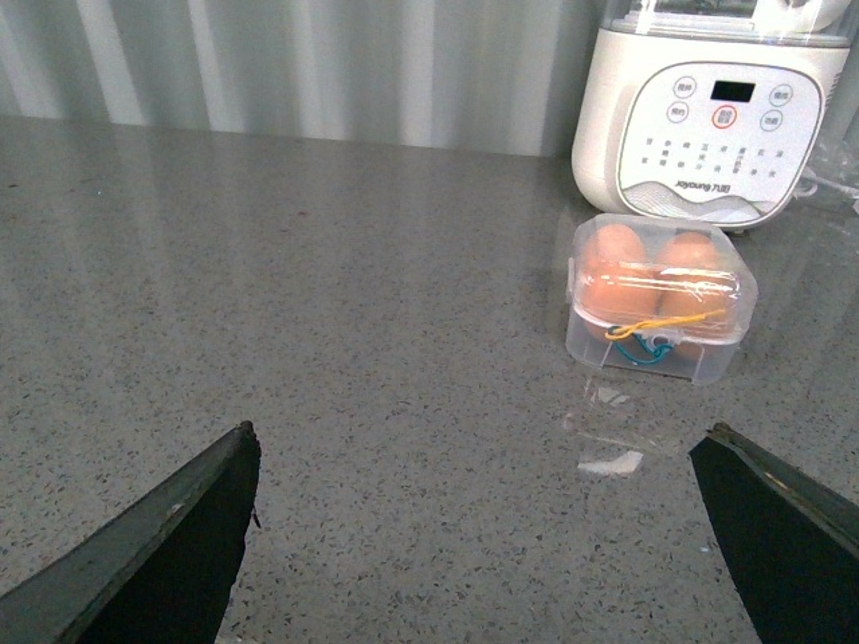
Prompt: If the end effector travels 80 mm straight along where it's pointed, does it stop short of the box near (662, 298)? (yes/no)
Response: Yes

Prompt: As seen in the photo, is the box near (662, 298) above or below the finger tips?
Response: Above

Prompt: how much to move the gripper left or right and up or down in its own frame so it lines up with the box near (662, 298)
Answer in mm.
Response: 123 to the right; 65 down

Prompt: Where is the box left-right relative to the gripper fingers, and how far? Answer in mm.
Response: 123 to the right

